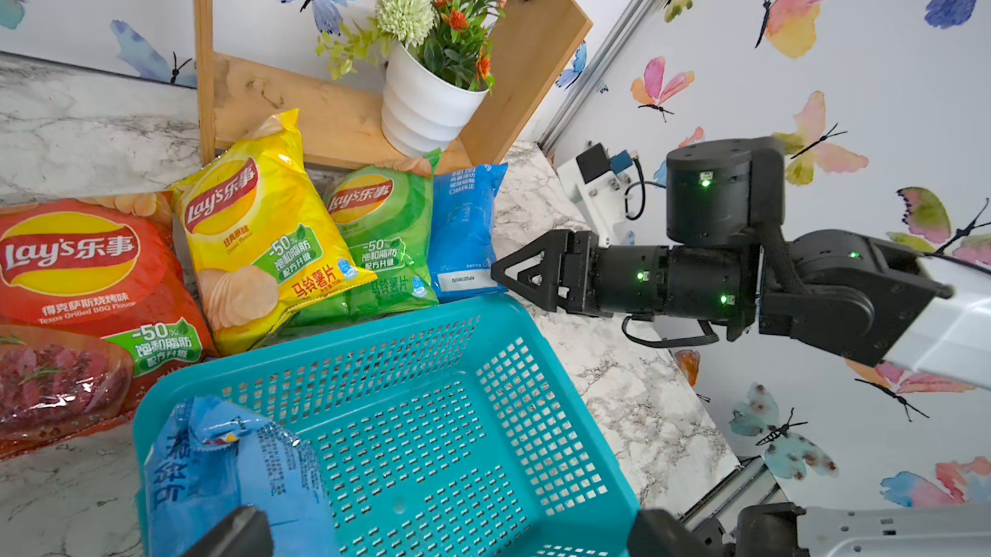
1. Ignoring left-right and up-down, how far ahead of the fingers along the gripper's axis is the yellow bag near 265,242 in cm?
26.6 centimetres
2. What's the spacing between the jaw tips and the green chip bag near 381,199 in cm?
37.0 centimetres
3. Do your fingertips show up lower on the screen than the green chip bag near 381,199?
Yes
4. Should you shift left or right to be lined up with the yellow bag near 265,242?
Left
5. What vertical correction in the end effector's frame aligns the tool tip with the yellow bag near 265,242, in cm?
2.8 centimetres down
